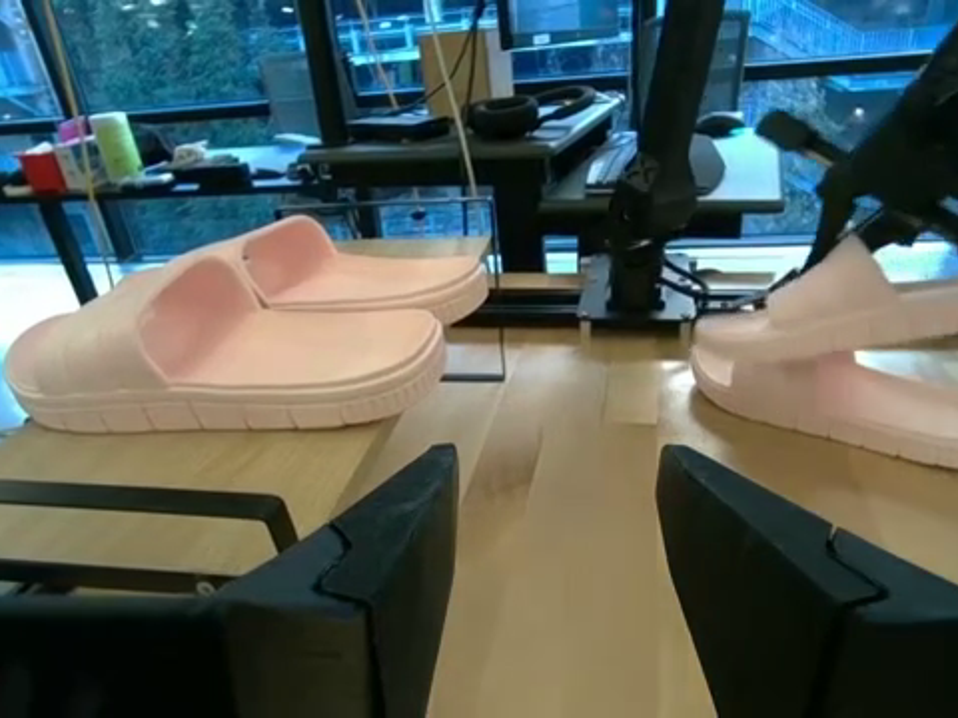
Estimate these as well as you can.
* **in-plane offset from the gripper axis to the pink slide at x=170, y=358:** Left 17.4 centimeters, down 4.9 centimeters
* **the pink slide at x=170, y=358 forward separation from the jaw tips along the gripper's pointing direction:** 20.2 centimeters
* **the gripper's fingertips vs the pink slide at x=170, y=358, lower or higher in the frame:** Lower
